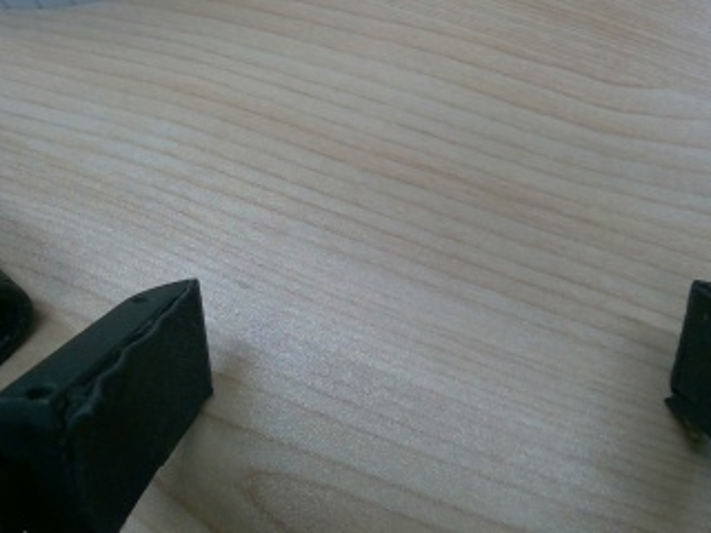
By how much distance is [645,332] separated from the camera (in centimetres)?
9.5

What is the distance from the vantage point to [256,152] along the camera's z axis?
0.407 ft

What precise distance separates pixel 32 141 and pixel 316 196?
0.077m

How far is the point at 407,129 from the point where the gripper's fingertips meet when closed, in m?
0.044

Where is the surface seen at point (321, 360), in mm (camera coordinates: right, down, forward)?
(-7, 19, 98)

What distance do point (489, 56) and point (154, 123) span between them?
0.306 ft

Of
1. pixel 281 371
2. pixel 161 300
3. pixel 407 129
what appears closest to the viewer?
pixel 161 300

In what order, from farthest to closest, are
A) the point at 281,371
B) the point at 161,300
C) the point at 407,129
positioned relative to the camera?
the point at 407,129 > the point at 281,371 > the point at 161,300

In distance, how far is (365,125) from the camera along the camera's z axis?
126mm

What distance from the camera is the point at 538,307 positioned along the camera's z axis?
0.099 m

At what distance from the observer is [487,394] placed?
0.303ft

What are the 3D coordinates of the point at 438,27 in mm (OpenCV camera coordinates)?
(25, -71, 141)

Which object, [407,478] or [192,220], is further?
[192,220]

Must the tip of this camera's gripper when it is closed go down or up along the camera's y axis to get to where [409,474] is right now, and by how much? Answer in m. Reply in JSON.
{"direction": "down", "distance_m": 0.031}

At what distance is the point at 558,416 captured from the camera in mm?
89

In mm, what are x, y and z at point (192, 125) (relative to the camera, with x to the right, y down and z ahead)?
(-42, -37, 130)

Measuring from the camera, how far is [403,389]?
0.309 feet

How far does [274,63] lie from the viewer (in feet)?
0.455

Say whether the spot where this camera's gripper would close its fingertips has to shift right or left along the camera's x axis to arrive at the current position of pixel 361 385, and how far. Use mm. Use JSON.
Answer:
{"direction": "left", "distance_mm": 17}

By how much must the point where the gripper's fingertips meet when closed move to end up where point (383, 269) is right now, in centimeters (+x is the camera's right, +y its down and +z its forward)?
(-1.2, -0.6, -0.5)

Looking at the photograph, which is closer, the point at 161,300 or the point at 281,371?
the point at 161,300

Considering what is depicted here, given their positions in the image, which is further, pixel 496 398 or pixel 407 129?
pixel 407 129

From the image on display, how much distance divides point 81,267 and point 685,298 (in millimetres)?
132

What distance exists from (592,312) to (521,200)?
31 millimetres

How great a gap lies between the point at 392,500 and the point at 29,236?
0.100 meters

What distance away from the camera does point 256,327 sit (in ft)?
0.336
